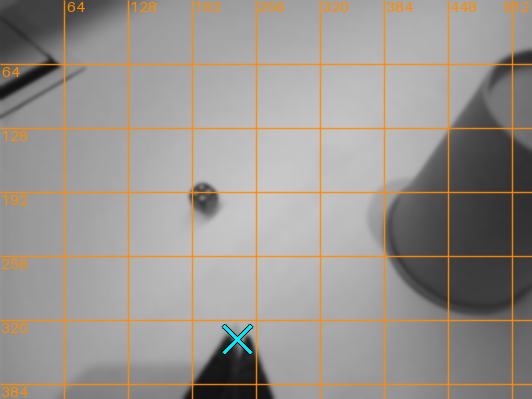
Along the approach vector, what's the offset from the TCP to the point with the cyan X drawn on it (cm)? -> 5.5 centimetres.
